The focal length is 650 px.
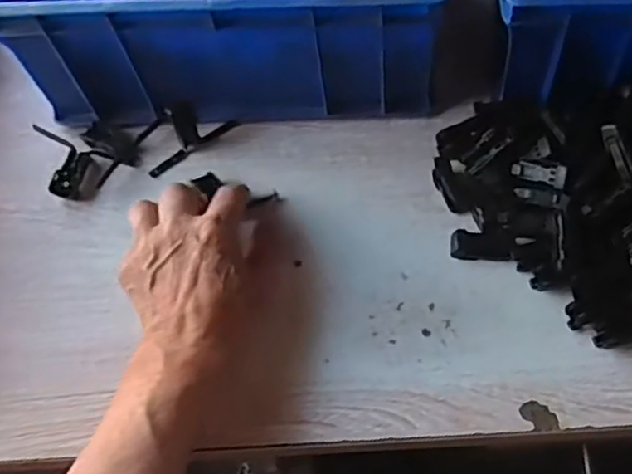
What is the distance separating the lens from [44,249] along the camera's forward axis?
0.540 metres

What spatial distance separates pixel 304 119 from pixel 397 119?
0.081 metres

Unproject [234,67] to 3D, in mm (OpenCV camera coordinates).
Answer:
(-62, -134, 539)

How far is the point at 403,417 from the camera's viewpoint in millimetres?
437

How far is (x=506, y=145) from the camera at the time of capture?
51.0 cm

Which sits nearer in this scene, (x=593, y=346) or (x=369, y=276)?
(x=593, y=346)

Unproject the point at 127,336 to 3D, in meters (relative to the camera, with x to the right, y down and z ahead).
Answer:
(-0.135, 0.075, 0.499)

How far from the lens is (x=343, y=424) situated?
1.444ft

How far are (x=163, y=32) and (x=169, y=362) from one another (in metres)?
0.249

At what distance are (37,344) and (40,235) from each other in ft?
0.296

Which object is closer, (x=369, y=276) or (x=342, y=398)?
(x=342, y=398)

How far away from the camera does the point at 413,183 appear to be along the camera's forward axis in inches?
21.01

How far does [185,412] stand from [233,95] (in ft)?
0.913

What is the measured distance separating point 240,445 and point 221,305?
0.091m

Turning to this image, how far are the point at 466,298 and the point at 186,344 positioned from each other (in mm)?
202

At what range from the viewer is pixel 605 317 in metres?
0.446

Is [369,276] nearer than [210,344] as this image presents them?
No

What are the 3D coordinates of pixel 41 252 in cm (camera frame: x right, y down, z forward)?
(-21.0, 1.4, 53.9)

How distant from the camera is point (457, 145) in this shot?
20.60 inches

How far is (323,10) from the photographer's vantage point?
0.477 meters

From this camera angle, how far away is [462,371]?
44.8 cm
